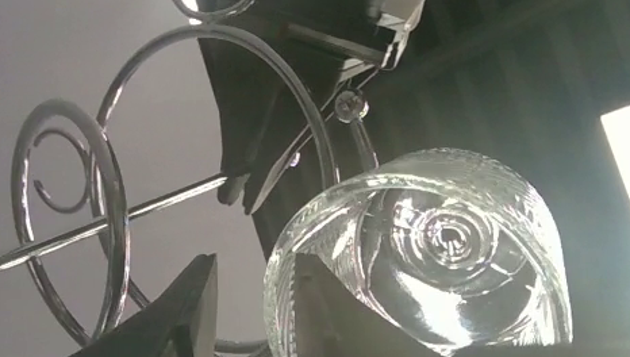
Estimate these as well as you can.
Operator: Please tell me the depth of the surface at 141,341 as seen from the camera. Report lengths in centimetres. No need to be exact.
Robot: 9 centimetres
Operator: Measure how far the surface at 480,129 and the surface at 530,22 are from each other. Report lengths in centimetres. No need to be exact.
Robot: 36 centimetres
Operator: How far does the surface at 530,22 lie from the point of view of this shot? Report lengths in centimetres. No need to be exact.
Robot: 180 centimetres
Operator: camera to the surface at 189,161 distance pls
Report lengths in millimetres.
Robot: 870 millimetres
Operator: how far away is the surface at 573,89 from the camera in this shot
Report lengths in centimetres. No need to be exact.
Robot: 176 centimetres
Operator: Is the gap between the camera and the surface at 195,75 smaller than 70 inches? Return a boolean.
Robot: true
